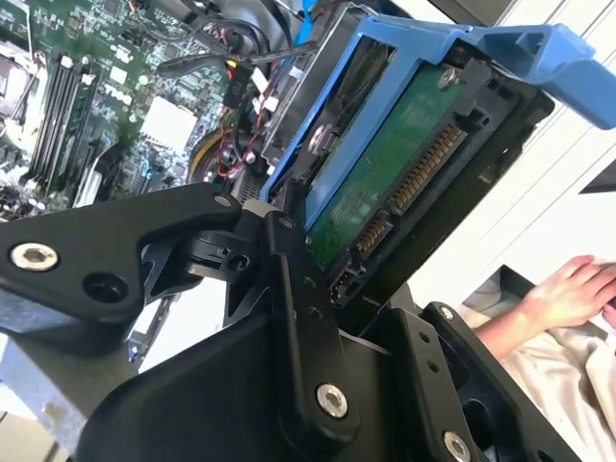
Q1. How far off is the point at 363,188 from the point at 346,283? Measure in centimetres. Round it.
A1. around 3 cm

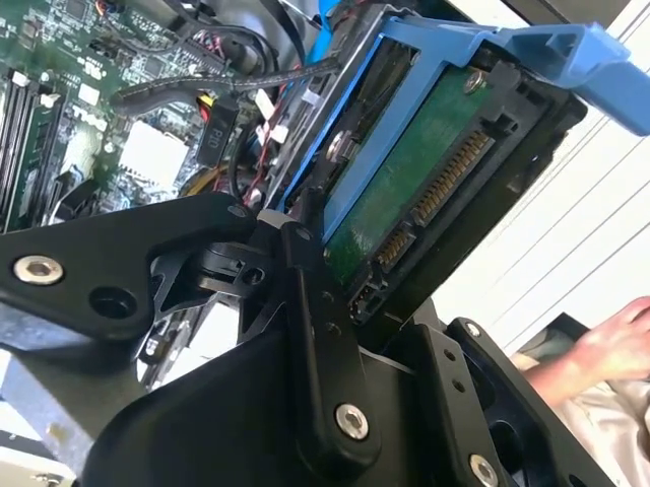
Q2. How far off is the point at 426,159 from the point at 69,273? Measure in centimetres. Round it.
A2. around 8 cm

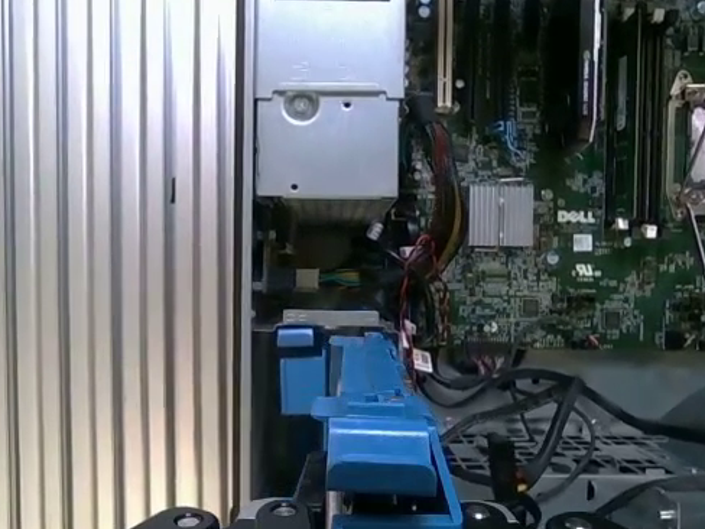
Q3. How far off is the point at 372,477 from the point at 61,422? Measure in centimetres. Round it.
A3. around 38 cm

